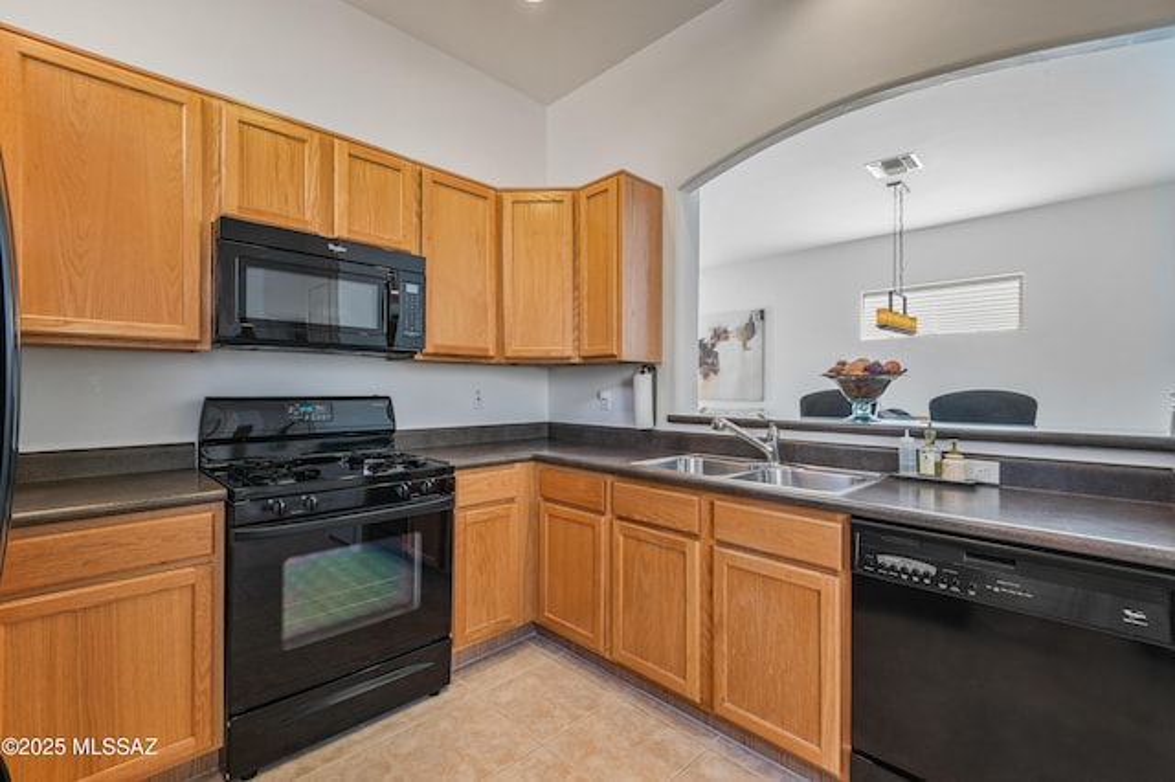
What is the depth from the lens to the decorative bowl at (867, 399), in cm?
243.8
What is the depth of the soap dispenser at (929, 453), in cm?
191.4
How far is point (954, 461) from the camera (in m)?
1.848
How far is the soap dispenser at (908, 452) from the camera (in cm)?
197.9
